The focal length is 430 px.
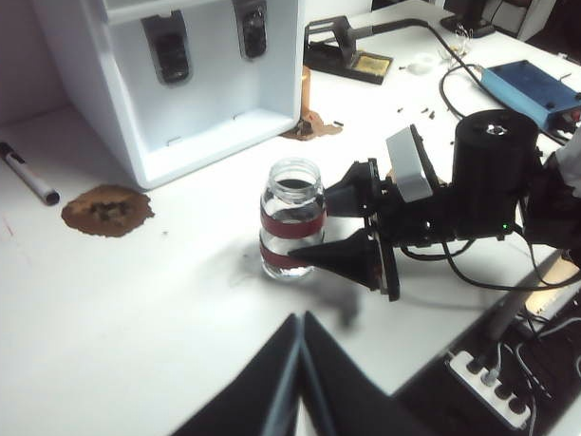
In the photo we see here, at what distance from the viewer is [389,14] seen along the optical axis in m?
0.93

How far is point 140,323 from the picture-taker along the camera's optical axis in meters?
0.42

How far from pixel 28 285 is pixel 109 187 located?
15.3cm

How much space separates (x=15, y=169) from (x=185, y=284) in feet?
0.98

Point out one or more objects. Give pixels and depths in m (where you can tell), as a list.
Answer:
- black marker [25, 170]: 0.558 m
- water bottle [292, 218]
- soldering stand [347, 57]: 0.760 m
- water dispenser [177, 95]
- brown stain [104, 208]: 0.529 m
- copper cylinder [306, 90]: 0.650 m

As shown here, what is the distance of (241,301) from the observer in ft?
1.45

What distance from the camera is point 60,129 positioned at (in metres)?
0.63

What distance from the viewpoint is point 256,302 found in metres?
0.44

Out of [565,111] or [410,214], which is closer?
[410,214]

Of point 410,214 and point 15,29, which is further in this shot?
point 15,29

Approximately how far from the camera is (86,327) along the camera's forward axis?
0.42 meters

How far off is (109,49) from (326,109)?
0.35 meters

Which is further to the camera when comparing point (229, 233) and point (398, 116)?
point (398, 116)

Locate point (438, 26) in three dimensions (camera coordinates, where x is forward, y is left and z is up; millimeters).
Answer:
(894, -306, 398)

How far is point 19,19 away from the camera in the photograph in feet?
1.89

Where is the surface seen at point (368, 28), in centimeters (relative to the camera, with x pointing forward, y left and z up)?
(73.4, -13.3, 32.2)

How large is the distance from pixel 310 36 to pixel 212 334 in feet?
2.04

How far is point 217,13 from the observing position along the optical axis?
1.627ft
